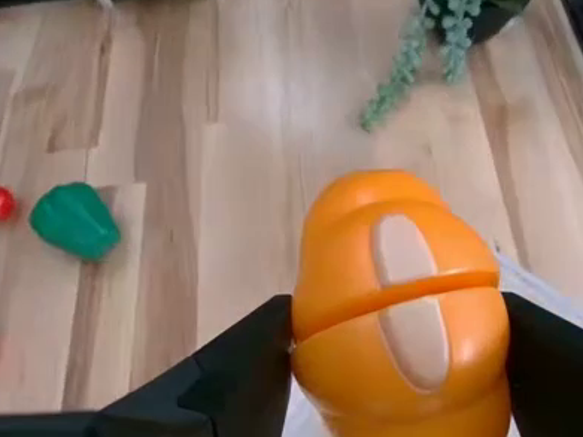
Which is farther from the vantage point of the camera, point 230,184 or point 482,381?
point 230,184

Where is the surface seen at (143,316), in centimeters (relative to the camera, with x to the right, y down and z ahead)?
(-9.9, 6.7, 34.4)

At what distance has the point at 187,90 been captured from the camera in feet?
1.398

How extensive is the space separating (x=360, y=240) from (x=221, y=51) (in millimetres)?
391

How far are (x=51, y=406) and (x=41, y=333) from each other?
51 millimetres

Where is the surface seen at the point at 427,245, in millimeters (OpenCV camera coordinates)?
(24, 5, 83)

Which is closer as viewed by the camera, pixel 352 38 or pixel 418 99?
pixel 418 99

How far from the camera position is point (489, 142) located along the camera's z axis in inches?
13.98

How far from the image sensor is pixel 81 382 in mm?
332

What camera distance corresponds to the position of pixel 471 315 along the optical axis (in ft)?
0.256

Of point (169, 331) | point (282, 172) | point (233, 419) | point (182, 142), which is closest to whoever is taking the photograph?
point (233, 419)

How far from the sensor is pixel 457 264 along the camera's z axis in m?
0.081

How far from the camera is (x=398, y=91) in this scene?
1.266 ft

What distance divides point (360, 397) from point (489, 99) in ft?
1.148

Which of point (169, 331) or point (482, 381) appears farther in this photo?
point (169, 331)

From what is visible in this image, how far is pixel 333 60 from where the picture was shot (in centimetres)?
41.4

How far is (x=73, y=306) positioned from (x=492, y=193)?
307 millimetres

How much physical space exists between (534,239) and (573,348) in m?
0.276

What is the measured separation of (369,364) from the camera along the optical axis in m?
0.078

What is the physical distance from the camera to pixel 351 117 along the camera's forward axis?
1.266ft

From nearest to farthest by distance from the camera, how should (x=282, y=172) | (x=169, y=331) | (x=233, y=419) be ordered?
(x=233, y=419) < (x=169, y=331) < (x=282, y=172)

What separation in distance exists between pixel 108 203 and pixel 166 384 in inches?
13.59

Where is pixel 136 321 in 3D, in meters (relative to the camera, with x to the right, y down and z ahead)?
(-0.104, 0.070, 0.344)
